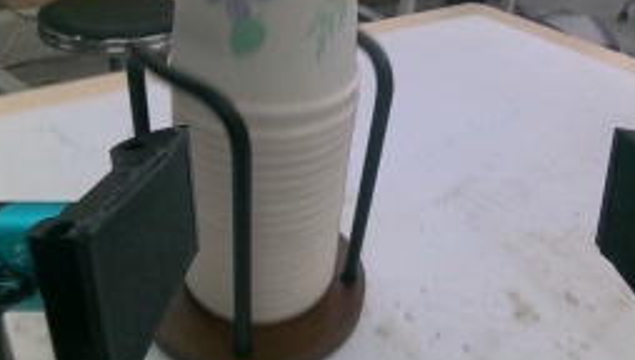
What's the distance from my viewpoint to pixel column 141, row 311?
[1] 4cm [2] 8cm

[2] 8cm

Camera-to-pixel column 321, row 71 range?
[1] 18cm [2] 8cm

[1] 18cm

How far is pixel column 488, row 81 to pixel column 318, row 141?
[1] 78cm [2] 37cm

[2] 37cm

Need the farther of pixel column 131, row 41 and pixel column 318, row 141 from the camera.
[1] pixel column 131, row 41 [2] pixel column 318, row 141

[1] pixel column 131, row 41

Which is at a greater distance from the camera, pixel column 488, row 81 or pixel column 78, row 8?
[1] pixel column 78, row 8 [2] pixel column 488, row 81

[1] pixel column 78, row 8

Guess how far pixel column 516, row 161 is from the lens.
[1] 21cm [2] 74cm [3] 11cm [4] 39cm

[4] 39cm

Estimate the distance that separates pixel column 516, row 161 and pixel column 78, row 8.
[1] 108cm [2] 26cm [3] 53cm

[1] 108cm

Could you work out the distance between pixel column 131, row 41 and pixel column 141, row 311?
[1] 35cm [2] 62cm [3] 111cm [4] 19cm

[3] 111cm

